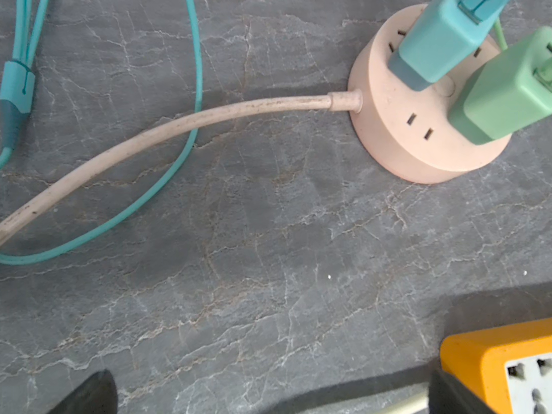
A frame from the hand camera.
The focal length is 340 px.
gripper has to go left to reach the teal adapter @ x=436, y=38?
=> no
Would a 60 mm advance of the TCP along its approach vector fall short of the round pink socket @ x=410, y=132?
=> yes
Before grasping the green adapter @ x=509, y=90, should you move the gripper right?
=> yes
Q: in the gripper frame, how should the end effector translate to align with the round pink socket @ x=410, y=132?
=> 80 mm right; 31 mm up
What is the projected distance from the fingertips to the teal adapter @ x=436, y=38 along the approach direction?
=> roughly 114 mm
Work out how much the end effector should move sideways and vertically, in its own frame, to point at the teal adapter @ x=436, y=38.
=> 81 mm right; 77 mm up
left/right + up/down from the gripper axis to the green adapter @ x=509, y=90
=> 114 mm right; 57 mm up
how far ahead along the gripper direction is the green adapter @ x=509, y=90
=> roughly 100 mm
